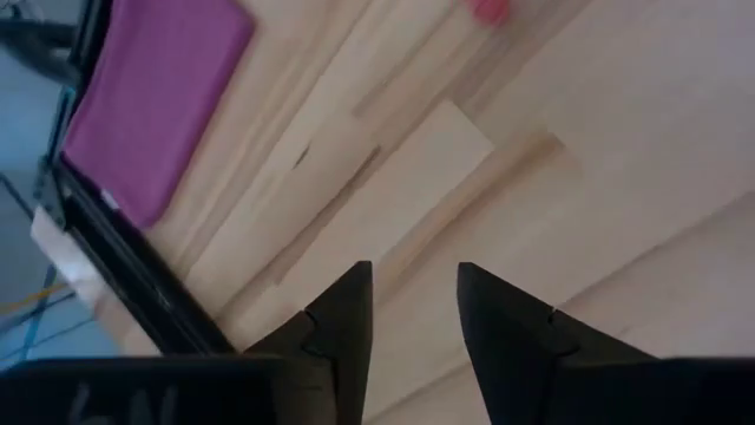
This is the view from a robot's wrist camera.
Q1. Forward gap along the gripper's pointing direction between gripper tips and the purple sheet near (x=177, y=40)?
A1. 8.3 inches

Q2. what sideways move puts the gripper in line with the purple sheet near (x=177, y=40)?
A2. 6.3 inches to the left

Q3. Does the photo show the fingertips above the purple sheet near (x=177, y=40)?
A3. no

